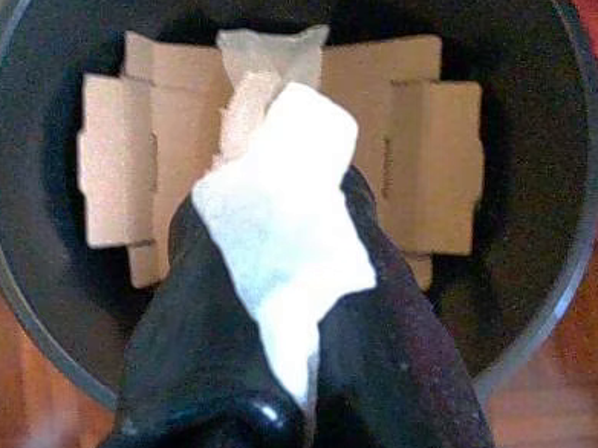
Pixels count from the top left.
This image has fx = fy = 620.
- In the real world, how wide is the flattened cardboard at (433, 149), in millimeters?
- 58 mm
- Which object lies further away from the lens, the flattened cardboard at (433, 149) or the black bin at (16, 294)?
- the flattened cardboard
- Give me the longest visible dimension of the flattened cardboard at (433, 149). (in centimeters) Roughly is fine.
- 10 cm
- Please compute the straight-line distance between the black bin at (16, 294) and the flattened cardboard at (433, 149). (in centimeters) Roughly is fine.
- 24 cm
